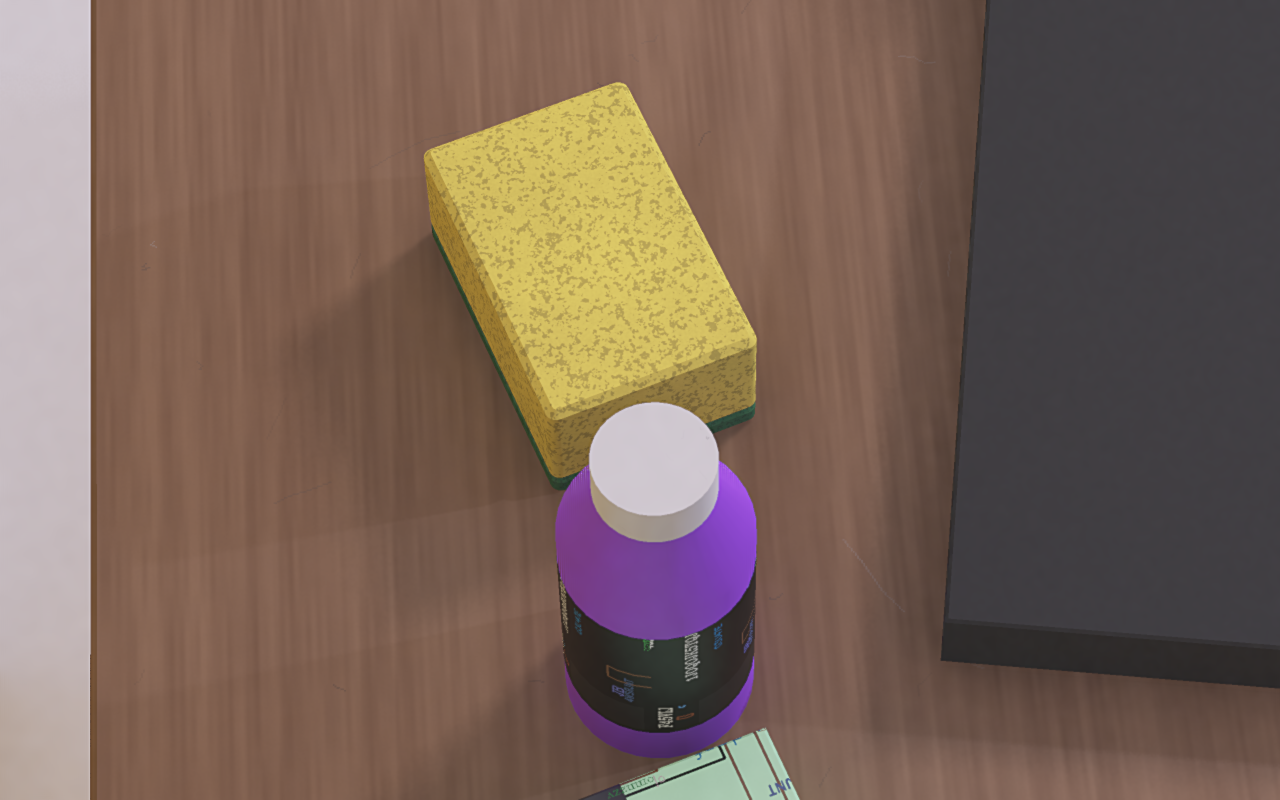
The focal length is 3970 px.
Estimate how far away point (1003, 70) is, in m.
1.08
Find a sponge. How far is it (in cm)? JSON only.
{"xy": [588, 275], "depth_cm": 102.9}
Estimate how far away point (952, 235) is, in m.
1.08
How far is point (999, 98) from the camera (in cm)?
107.4
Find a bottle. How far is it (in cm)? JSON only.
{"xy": [657, 585], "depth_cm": 93.2}
